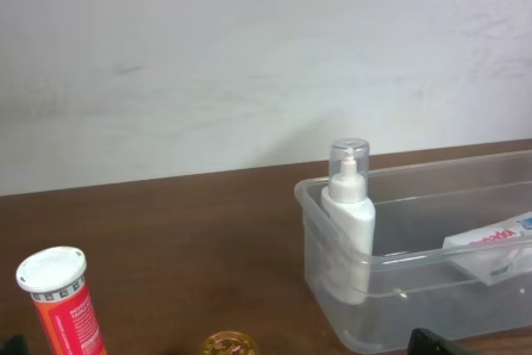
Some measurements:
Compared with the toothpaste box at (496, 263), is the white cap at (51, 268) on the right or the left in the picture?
Left.

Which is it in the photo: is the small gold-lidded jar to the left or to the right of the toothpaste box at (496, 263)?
Left.

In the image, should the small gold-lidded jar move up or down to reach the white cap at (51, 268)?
Up.

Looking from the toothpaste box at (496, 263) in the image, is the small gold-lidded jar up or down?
Down.

